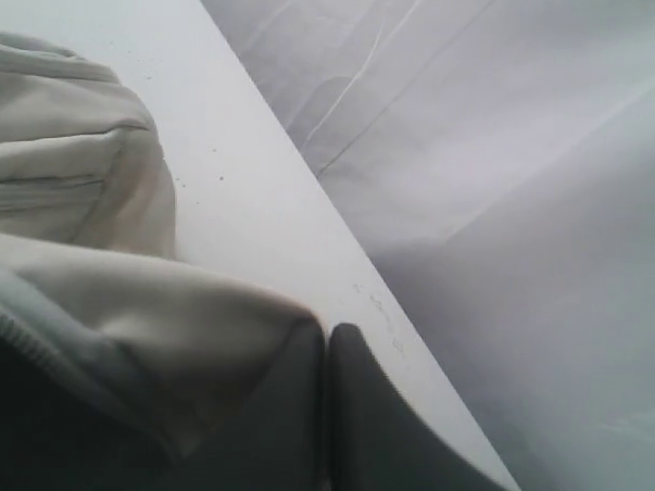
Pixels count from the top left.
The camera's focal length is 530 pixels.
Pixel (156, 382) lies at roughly 130 millimetres from the camera.
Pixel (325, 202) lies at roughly 590 millimetres from the camera.
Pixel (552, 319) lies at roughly 523 millimetres from the camera.
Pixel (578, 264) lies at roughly 488 millimetres from the camera.
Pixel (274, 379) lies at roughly 91 millimetres from the camera.
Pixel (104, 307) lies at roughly 131 millimetres from the camera.
